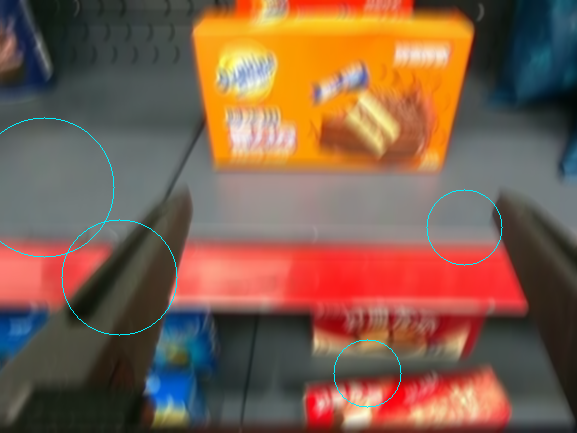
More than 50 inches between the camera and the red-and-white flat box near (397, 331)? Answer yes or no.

no

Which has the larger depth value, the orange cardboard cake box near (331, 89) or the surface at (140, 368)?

orange cardboard cake box near (331, 89)

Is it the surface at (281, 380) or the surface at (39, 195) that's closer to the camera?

surface at (39, 195)

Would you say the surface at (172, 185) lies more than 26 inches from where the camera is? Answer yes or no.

no

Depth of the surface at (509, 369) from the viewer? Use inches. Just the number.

25.1

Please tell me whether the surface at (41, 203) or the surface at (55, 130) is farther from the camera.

surface at (55, 130)

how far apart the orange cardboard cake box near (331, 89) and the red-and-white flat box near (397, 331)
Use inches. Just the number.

18.9

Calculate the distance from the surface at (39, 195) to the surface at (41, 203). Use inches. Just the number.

0.5

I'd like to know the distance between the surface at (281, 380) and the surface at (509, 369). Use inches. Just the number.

15.1

